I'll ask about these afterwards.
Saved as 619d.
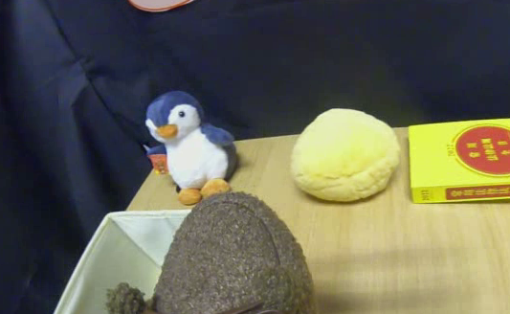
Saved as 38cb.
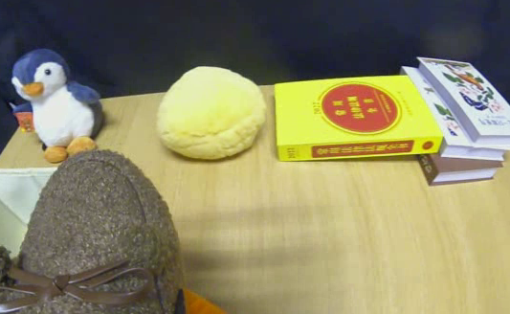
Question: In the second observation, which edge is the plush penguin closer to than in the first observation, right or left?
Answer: left

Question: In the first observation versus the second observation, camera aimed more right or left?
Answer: left

